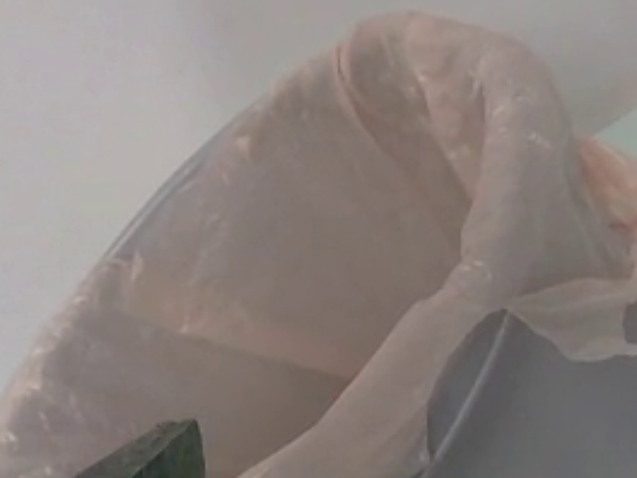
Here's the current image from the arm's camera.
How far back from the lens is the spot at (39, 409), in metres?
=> Approx. 0.369 m
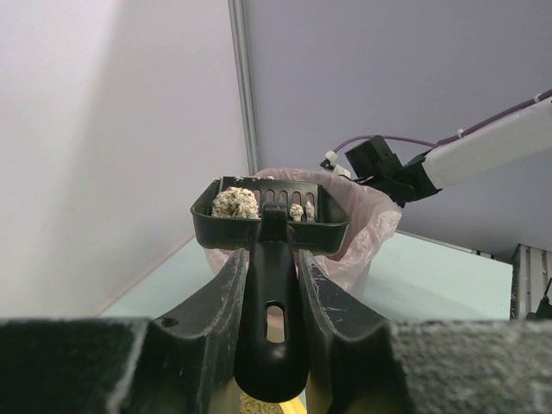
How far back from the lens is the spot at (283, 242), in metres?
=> Approx. 0.149 m
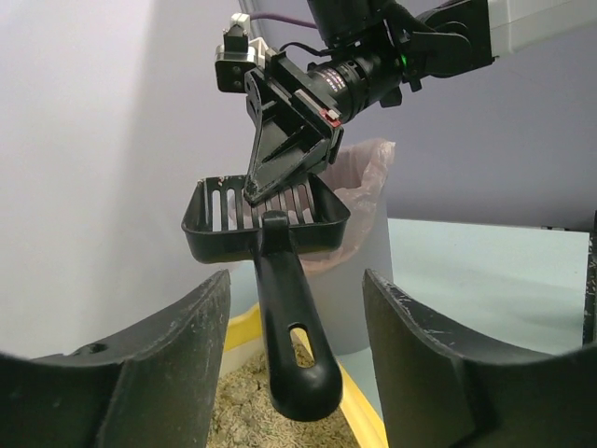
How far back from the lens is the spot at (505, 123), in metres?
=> Approx. 0.731 m
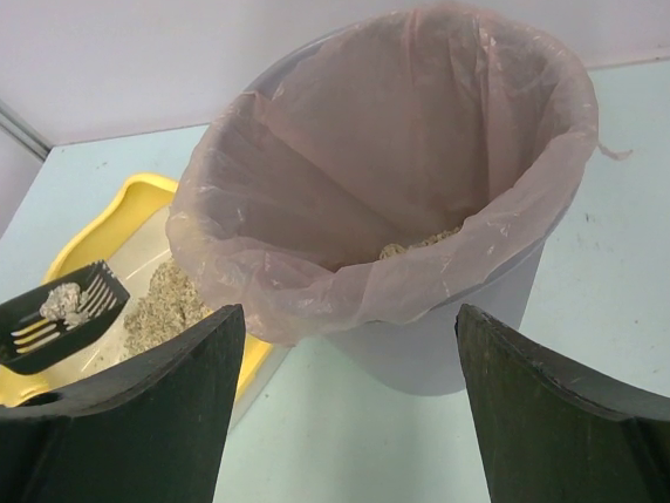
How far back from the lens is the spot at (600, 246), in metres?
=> Approx. 0.480 m
